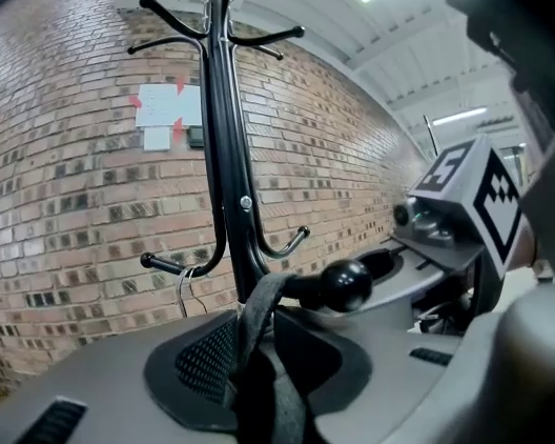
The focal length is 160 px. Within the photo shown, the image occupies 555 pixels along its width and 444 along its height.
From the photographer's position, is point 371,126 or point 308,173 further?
point 371,126

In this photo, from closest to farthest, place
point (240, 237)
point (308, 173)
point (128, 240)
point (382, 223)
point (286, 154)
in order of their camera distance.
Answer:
point (240, 237), point (128, 240), point (286, 154), point (308, 173), point (382, 223)

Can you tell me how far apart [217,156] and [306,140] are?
2.602 feet

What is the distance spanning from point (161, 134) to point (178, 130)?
61 millimetres

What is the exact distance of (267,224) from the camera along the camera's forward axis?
25.60 inches

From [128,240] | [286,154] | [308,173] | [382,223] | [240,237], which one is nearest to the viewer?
[240,237]

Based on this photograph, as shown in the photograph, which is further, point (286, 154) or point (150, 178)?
point (286, 154)

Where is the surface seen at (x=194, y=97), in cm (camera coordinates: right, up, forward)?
(-31.2, 51.0, 49.7)

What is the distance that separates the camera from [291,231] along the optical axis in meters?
0.721

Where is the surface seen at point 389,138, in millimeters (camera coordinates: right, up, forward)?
(1485, 1103, 1789)

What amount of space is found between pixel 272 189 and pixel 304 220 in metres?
0.219

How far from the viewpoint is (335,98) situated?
109.0 centimetres

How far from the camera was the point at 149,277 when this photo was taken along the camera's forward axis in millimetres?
387

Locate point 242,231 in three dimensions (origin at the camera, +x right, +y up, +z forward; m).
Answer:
(-0.037, -0.010, 0.164)

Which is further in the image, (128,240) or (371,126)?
(371,126)

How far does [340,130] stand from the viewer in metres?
1.043

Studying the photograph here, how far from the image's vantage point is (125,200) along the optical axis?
36.2 centimetres

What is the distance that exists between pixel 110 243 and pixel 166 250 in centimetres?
18.3

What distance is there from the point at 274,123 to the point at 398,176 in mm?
1943

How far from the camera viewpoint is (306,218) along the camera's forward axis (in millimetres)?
779

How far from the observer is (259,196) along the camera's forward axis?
0.635 meters

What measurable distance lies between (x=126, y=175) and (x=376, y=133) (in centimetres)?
209.8

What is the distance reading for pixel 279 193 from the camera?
0.695 m
